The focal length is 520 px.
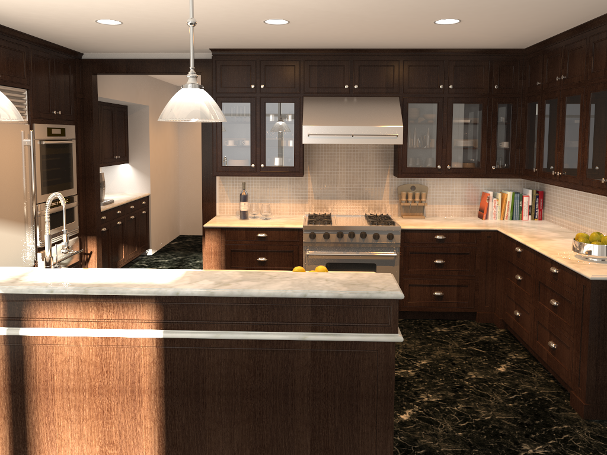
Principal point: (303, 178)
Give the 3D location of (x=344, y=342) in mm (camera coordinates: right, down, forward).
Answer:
(175, 700, 2224)

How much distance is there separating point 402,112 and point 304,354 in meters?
3.34

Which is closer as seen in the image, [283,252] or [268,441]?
[268,441]

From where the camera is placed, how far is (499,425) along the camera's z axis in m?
3.18

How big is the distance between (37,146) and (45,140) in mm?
160

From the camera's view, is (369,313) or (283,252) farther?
(283,252)

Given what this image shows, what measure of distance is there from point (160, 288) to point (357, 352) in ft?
2.90

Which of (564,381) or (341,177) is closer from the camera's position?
(564,381)

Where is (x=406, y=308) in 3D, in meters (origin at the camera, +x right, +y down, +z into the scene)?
(0.97, 1.24, 4.96)

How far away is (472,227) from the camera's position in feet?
15.9

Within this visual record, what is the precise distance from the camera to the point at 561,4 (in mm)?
3348

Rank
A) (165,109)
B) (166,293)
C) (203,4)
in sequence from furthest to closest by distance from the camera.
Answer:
(203,4)
(165,109)
(166,293)

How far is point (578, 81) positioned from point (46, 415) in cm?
406

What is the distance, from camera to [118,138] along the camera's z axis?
716cm

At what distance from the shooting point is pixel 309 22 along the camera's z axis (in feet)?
12.8

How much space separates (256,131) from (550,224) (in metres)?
2.97

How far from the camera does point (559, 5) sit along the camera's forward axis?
132 inches

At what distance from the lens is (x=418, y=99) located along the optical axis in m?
5.10

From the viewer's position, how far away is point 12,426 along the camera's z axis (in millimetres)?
2310

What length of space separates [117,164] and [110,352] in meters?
5.21

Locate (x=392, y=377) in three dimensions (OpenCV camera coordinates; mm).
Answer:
(380, 851, 2229)

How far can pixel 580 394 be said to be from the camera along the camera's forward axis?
3.31 metres

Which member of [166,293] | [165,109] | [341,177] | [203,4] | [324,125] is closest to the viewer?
[166,293]
